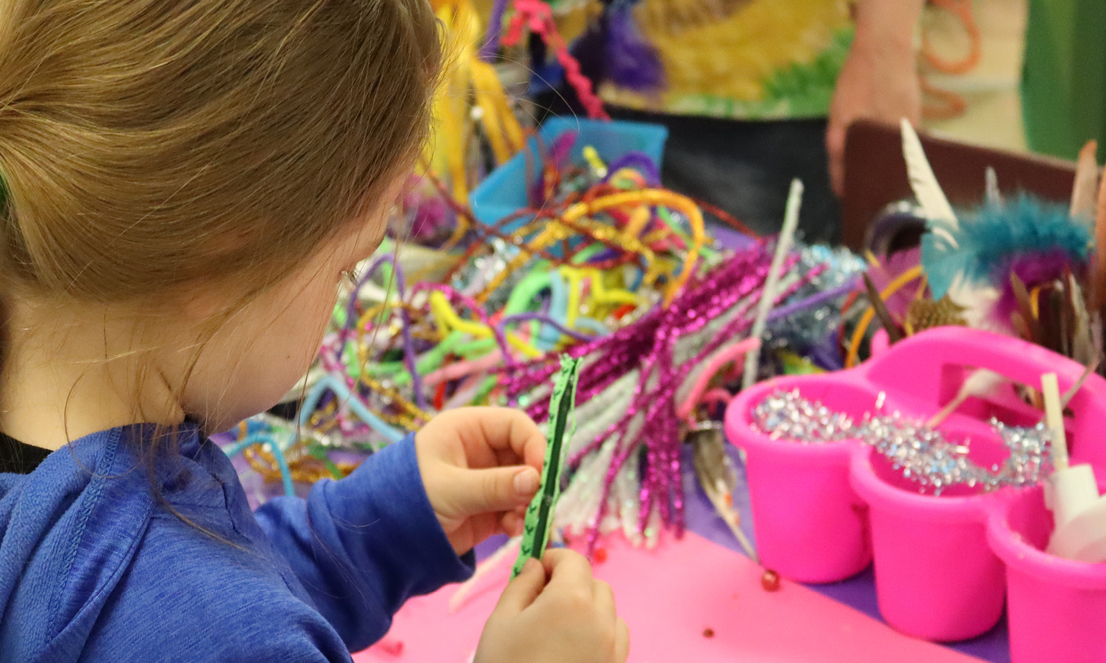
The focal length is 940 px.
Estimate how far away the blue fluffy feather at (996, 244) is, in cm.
49.4
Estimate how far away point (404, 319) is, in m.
0.721
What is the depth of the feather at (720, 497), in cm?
61.1
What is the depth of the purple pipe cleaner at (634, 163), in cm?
90.8
